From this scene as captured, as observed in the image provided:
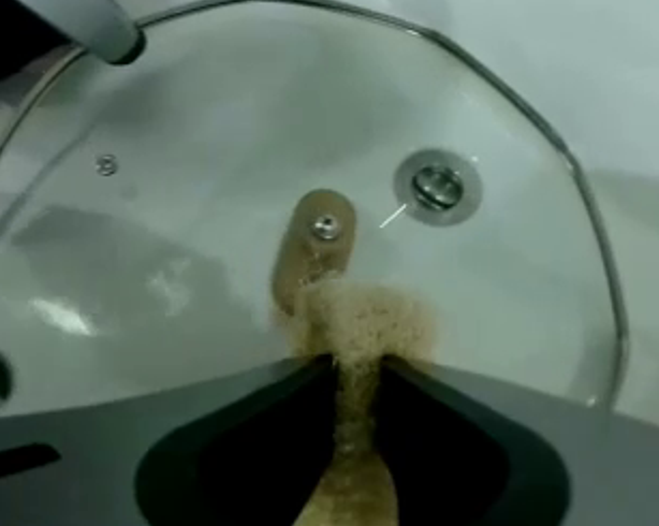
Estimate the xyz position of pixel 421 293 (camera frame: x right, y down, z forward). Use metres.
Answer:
(0.053, 0.018, 0.186)

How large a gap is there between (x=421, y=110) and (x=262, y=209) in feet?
0.444

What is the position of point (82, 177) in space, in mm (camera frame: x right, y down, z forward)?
(-157, -48, 175)

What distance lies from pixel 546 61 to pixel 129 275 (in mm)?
275

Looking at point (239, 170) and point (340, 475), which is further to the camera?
point (239, 170)

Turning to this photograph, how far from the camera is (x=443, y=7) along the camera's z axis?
0.573ft

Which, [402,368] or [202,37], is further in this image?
[202,37]

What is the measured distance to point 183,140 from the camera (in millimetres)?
198

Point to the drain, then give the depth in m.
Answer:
[434,185], 0.205 m

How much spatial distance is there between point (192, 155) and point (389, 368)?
17.8cm

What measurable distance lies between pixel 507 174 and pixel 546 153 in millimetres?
31

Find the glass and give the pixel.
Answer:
[164, 198]

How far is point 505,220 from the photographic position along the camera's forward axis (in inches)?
7.34

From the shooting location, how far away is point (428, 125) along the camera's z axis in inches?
8.37

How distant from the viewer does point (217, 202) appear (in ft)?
0.639

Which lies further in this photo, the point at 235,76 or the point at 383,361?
the point at 235,76

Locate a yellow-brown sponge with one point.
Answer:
[357,351]

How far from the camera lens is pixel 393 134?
215 mm

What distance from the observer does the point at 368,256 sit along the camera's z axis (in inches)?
7.70

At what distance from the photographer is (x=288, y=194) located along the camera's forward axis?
202mm
